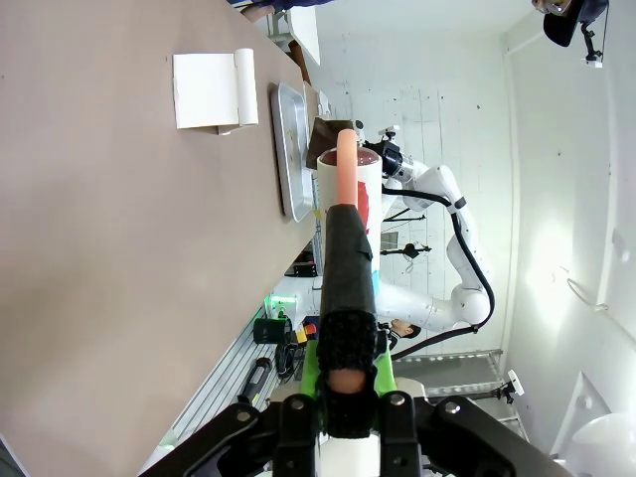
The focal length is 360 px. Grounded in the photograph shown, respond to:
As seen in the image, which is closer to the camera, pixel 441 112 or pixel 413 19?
pixel 413 19

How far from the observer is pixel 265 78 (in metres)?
0.761

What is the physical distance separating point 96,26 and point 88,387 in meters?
0.337

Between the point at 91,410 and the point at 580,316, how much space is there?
2.938 m

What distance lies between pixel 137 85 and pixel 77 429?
34.7 cm

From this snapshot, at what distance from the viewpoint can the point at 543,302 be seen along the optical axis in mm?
2931

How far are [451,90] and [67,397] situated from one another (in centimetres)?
407.9

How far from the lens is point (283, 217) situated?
0.890 meters

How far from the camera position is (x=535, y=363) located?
119.14 inches

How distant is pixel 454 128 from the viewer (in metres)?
3.564

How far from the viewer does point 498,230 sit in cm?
372.5

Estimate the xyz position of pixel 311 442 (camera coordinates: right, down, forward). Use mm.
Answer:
(-4, 49, 86)

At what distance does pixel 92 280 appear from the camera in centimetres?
27.2

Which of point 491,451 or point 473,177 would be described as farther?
point 473,177

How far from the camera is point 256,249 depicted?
695mm

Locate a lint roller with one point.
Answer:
[333,183]

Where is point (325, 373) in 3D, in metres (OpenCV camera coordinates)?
(0.000, 0.038, 0.114)
